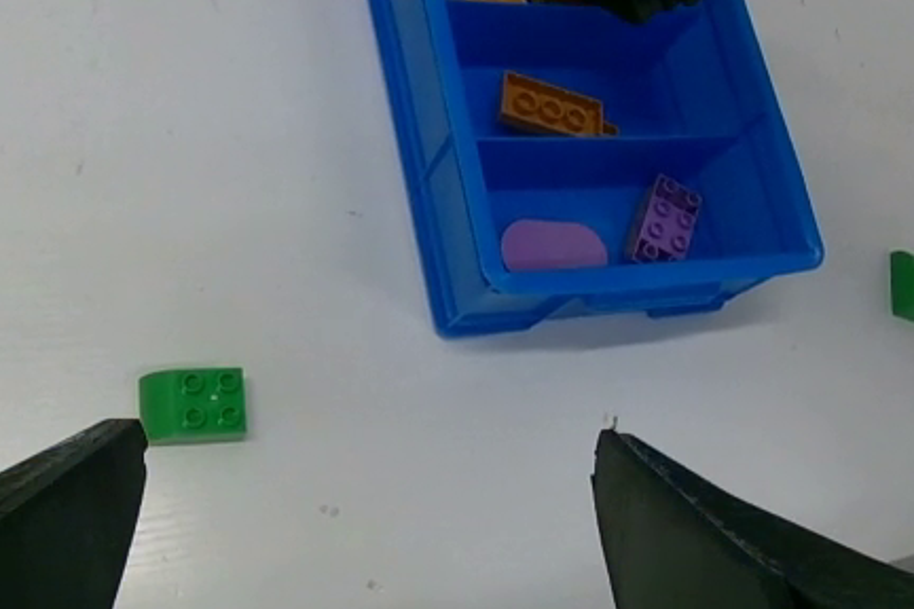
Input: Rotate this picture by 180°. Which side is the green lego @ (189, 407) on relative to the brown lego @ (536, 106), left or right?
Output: right
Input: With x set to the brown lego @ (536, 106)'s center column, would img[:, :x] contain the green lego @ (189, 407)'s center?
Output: yes
